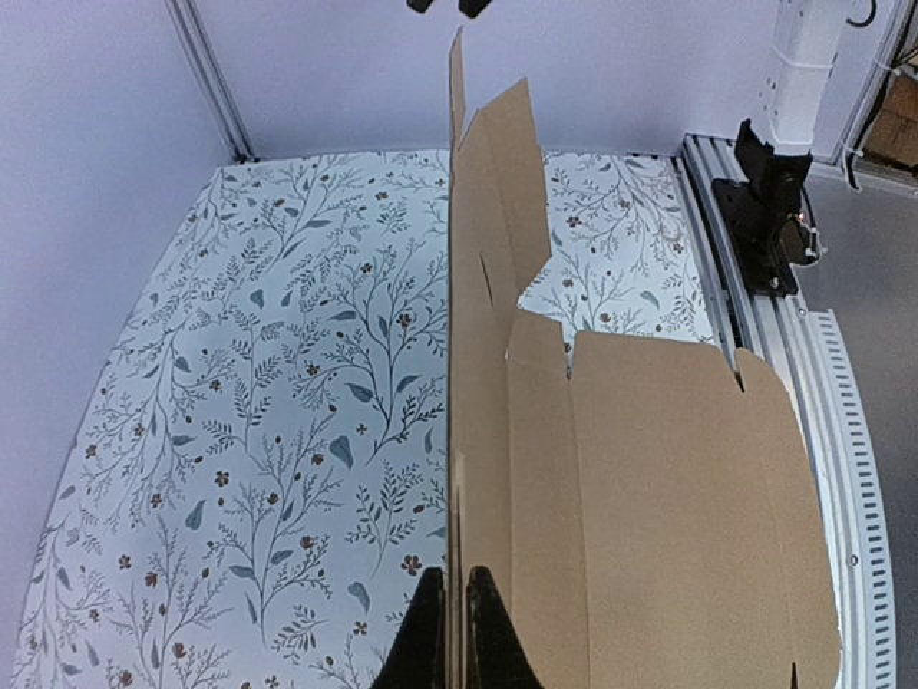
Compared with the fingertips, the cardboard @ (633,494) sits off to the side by 14cm to the right.
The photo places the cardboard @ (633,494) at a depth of 36cm.
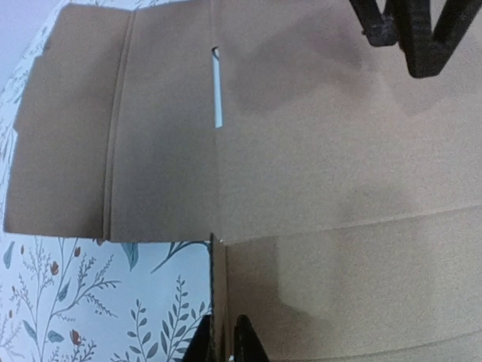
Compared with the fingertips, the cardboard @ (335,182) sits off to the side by 5cm to the right.
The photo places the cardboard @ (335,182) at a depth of 12cm.
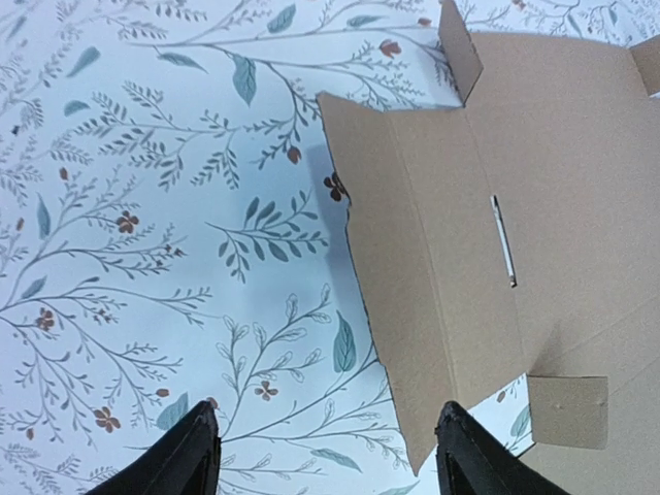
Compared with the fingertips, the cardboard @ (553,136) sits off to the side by 17cm to the right.
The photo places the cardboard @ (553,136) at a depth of 22cm.
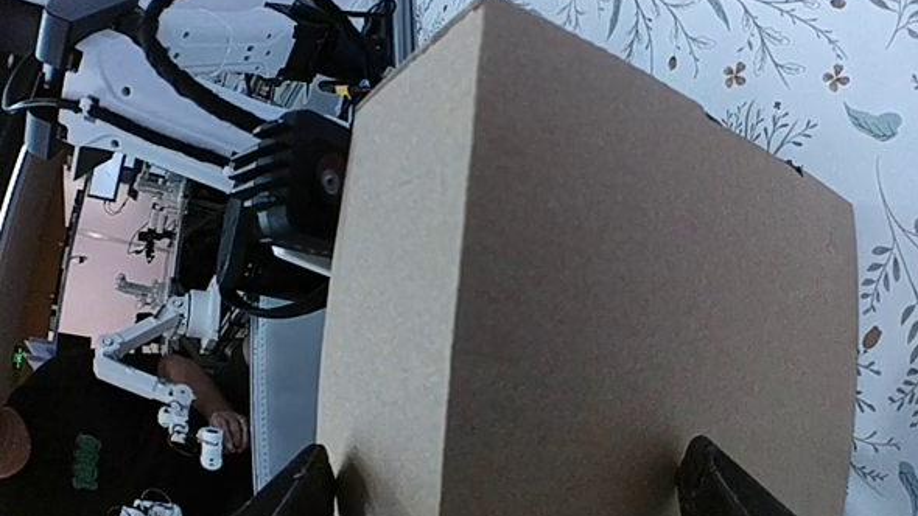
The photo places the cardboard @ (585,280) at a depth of 9cm.
